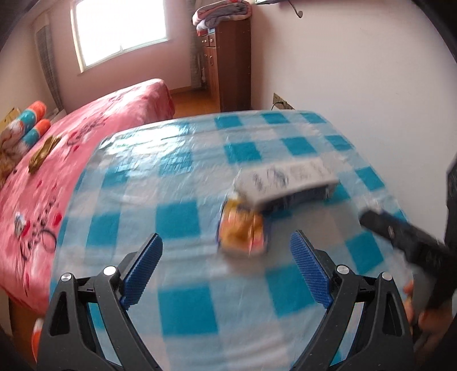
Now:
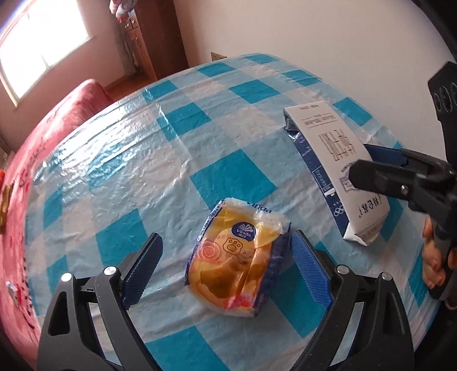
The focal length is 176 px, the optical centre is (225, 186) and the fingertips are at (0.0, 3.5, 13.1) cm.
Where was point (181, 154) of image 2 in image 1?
[236, 175]
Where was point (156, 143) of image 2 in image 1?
[220, 162]
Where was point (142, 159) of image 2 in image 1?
[207, 170]
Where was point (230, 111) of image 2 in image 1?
[277, 156]
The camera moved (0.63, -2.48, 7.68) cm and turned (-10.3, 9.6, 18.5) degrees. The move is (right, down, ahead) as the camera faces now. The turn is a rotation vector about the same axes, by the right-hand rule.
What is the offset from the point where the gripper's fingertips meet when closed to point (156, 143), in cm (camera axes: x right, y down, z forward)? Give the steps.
In image 1: (220, 162)
Lens distortion: too large to triangulate
Estimated depth: about 18.5 cm
Right of the camera: about -7.9 cm
Down from the camera: about -4.8 cm
Offset = (right, down, depth) - fingertips = (-7.9, -4.8, 18.5) - (0.0, 3.5, 13.1) = (-7.9, -8.3, 5.4) cm
If I closed now, would that point be between the fingertips? no
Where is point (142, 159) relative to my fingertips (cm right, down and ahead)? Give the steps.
In image 1: (207, 170)
Lens distortion: too large to triangulate
Estimated depth: about 17.5 cm
Right of the camera: about -9.1 cm
Down from the camera: about -2.9 cm
Offset = (right, down, depth) - fingertips = (-9.1, -2.9, 17.5) - (0.0, 3.5, 13.1) = (-9.1, -6.4, 4.4) cm
If I closed now, would that point be between the fingertips? no
